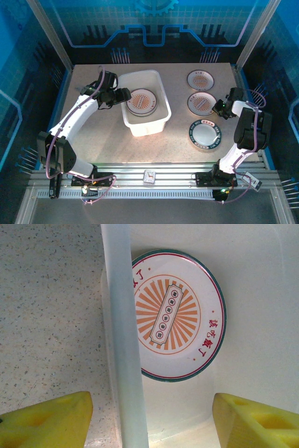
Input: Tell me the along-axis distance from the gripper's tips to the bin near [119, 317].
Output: Roughly 1.7 centimetres.
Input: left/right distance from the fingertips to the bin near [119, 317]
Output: Left: 1.7 centimetres.
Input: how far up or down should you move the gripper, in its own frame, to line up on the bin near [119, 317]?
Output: Up: 4.0 centimetres.
